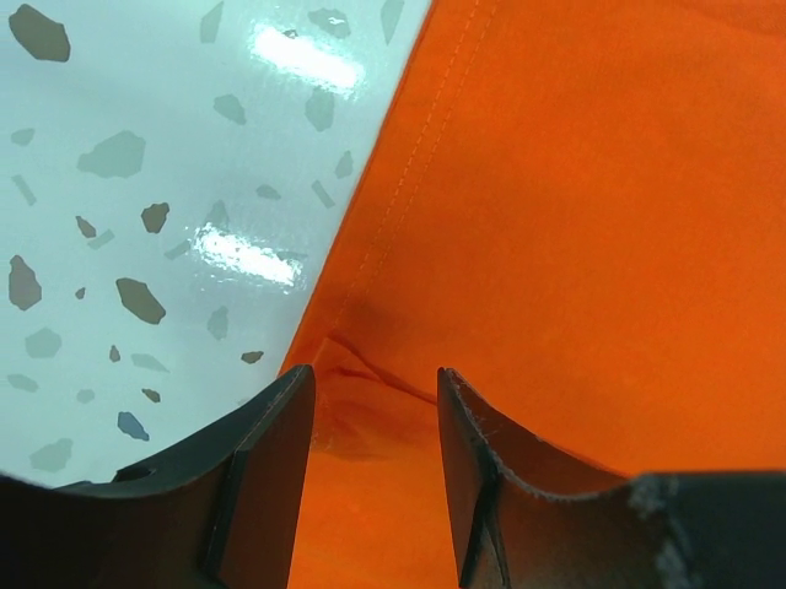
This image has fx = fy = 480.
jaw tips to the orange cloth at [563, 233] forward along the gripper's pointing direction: 56 mm.
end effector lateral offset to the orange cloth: Right: 69 mm.
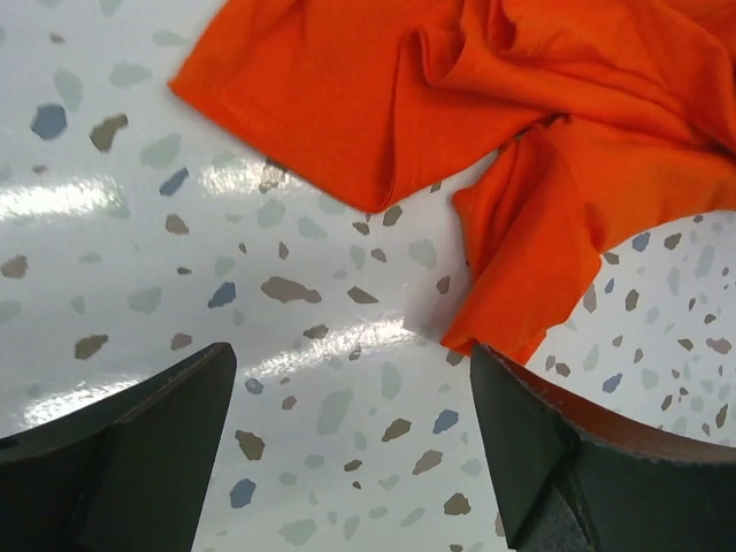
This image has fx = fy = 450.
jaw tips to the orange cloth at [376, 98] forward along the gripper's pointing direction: 147 mm.
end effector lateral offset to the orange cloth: Right: 10 mm.
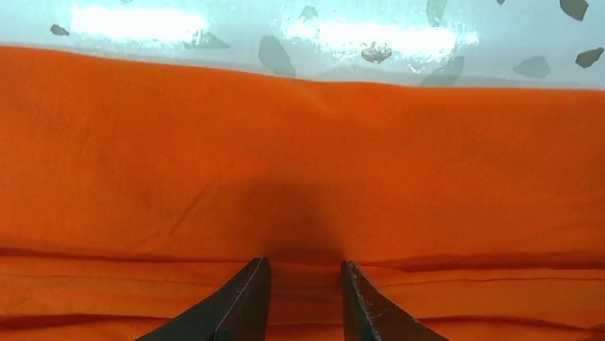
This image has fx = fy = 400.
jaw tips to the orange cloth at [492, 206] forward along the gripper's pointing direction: 19 mm.
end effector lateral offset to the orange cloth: Right: 71 mm.
